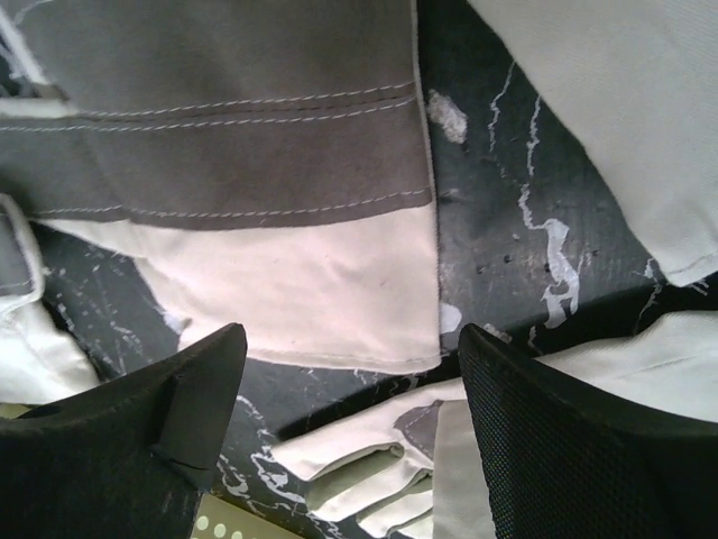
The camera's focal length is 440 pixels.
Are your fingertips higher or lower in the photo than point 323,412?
The fingertips are higher in the photo.

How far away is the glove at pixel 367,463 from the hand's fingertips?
Distance is 13.5 cm.

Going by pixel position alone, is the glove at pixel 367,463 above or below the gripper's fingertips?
In the image, the glove at pixel 367,463 is below the gripper's fingertips.

